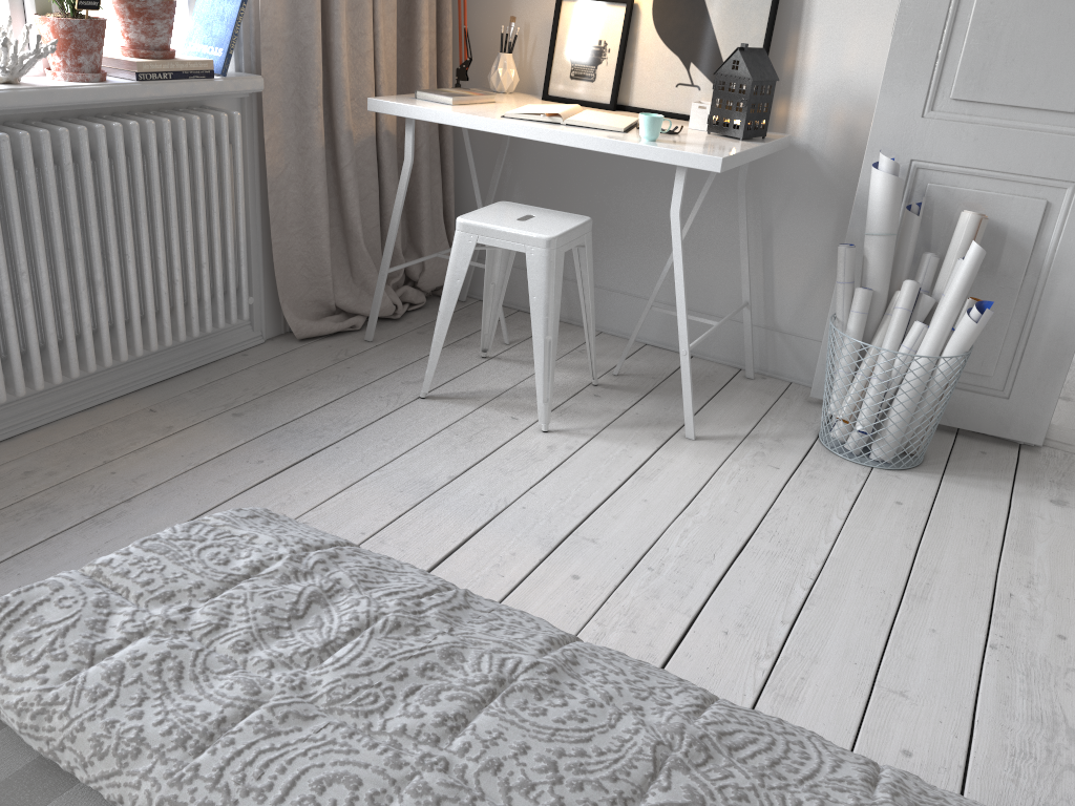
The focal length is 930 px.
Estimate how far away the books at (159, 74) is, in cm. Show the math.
Endpoints: (105, 72), (214, 76)
True size ~ 28.2 cm
Size in the image = sqrt((214 - 105)**2 + (76 - 72)**2) = 109 px
Depth = focal length * true size / size in the image = 930 * 28.2 / 109 = 240.6 cm
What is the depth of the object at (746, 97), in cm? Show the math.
Endpoints: (751, 47), (733, 138)
True size ~ 25.9 cm
Size in the image = sqrt((751 - 733)**2 + (138 - 47)**2) = 93 px
Depth = focal length * true size / size in the image = 930 * 25.9 / 93 = 259.0 cm
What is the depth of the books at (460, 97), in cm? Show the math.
Endpoints: (415, 96), (495, 96)
True size ~ 24.5 cm
Size in the image = 495 - 415 = 80 px
Depth = focal length * true size / size in the image = 930 * 24.5 / 80 = 284.8 cm
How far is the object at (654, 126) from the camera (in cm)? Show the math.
Endpoints: (652, 112), (652, 141)
True size ~ 7.6 cm
Size in the image = 141 - 112 = 29 px
Depth = focal length * true size / size in the image = 930 * 7.6 / 29 = 243.7 cm
